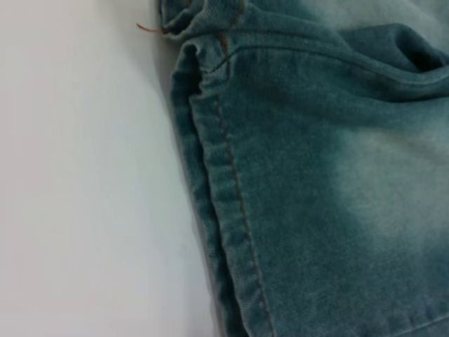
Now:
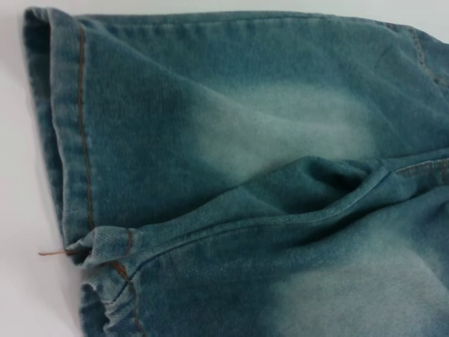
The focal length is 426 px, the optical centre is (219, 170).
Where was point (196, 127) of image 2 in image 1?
out of view
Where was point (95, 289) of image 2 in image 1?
[198, 52]
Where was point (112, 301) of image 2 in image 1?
[211, 71]
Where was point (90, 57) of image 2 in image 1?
out of view
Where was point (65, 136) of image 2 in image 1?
out of view
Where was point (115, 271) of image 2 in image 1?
[218, 42]
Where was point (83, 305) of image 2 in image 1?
[178, 69]
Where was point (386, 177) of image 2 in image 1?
out of view
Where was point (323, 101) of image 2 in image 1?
out of view
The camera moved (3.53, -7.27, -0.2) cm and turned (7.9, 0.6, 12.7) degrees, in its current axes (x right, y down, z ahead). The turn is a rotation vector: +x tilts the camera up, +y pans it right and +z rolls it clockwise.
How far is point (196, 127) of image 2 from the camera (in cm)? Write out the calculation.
Match in image 1: out of view, so can't triangulate
Depth by eye: about 26.0 cm
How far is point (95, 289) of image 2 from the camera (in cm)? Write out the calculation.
Match in image 1: (198, 52)
Lens distortion: small
Without the rotation = (198, 52) rotated by (-7.9, -0.6, -12.7) degrees = (176, 120)
Disparity in y = 120 - 289 = -169 px
Pixels from centre = 120 - 170 = -50 px
Depth = (focal length * move down - pixels from centre * move ahead) / disparity = (426 * (-7.27) - (-50) * (-0.2)) / (-169) = (-3097.02 - 10) / (-169) = -3107.02 / (-169) = 18.4 cm
